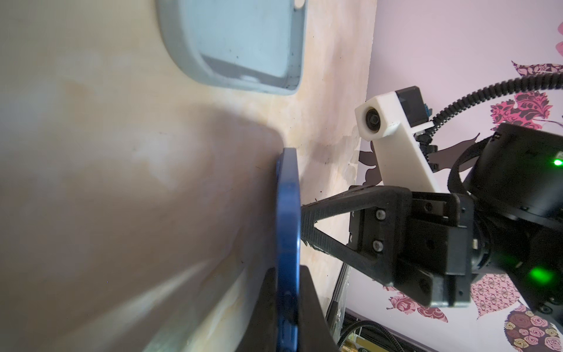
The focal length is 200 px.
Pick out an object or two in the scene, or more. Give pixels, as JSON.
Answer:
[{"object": "case", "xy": [287, 213]}]

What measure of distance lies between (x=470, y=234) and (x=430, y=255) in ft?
0.086

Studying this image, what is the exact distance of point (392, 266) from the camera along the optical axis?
0.459ft

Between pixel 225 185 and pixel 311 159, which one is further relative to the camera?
pixel 311 159

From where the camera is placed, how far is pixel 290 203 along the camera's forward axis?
6.5 centimetres

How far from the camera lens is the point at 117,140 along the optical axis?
0.044 meters

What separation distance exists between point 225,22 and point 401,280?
172 millimetres

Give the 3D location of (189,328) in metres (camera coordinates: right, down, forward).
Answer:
(-0.036, 0.057, 0.074)

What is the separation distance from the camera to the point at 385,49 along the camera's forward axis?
0.453 metres

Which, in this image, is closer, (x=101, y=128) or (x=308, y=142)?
(x=101, y=128)

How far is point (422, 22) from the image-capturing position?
413 mm

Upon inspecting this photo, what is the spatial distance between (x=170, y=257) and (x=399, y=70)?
54.2 centimetres

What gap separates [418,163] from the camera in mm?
156

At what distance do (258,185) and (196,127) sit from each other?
0.046 m

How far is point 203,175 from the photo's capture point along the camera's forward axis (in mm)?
67

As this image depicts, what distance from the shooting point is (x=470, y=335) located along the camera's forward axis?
50.4 centimetres

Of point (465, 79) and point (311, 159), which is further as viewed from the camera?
point (465, 79)

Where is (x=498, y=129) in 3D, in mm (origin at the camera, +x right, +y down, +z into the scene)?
(182, -30, 167)
